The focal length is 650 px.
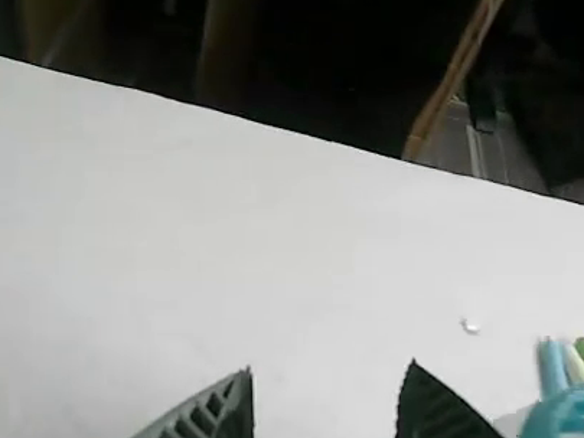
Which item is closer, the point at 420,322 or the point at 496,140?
the point at 420,322

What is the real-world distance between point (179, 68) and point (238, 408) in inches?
78.27

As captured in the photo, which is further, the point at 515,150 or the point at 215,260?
the point at 515,150

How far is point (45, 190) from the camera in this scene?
441 mm

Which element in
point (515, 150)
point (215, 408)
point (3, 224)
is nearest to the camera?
point (215, 408)

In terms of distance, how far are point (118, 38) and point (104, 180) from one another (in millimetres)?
1729

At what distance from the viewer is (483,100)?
92.71 inches

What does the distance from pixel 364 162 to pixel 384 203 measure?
0.048 meters

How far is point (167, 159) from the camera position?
49.2cm

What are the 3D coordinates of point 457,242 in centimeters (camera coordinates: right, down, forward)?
(12.8, 1.8, 50.2)

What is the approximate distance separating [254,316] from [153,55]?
176.8cm

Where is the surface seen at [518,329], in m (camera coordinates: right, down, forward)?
(0.158, 0.077, 0.454)

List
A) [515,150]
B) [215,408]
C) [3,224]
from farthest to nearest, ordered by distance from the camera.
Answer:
[515,150] > [3,224] > [215,408]

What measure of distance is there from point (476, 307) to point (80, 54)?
1647 mm

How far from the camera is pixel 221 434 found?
0.110m

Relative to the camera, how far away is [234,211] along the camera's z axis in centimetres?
47.0

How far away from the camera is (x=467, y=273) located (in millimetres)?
482

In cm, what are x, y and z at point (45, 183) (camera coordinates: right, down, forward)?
(-16.9, -2.4, 44.6)

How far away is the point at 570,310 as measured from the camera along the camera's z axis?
480 millimetres

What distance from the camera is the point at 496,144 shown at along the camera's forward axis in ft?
7.318

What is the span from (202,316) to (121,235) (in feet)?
0.267

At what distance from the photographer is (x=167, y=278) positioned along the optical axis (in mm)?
413

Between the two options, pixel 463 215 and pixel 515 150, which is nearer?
pixel 463 215
